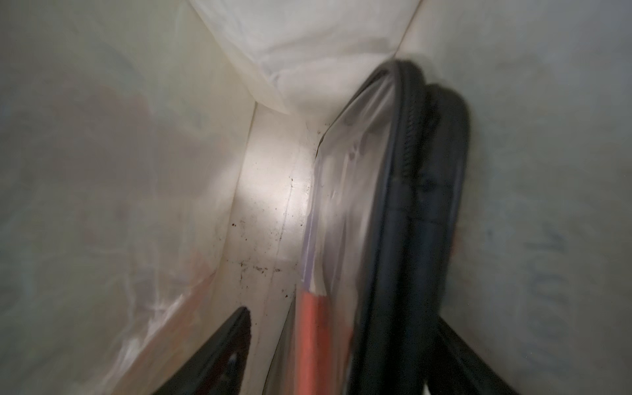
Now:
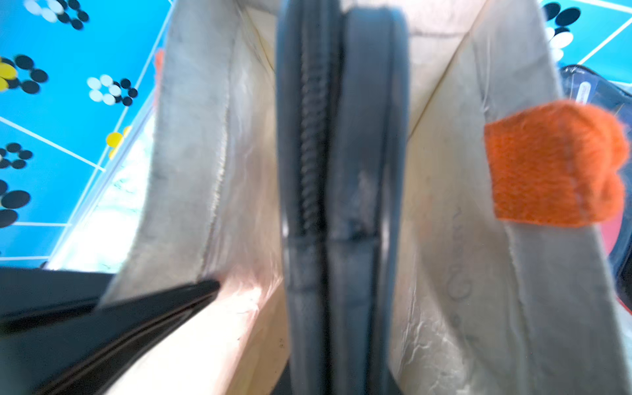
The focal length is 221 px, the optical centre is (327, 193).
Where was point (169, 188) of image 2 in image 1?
moved
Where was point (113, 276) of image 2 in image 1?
moved
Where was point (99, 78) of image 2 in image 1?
out of view
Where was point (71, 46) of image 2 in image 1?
out of view
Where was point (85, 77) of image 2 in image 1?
out of view
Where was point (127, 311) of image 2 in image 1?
moved
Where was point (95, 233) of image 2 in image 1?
out of view
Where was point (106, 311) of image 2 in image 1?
moved
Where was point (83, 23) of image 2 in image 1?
out of view
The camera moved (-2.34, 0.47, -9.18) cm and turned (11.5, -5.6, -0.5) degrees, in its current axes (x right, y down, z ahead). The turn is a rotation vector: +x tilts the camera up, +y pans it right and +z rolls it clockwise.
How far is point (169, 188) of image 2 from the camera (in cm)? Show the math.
In image 1: it moved, so can't triangulate
Depth ≈ 9.2 cm
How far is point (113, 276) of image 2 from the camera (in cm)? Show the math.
In image 1: it moved, so can't triangulate
Depth ≈ 8.0 cm
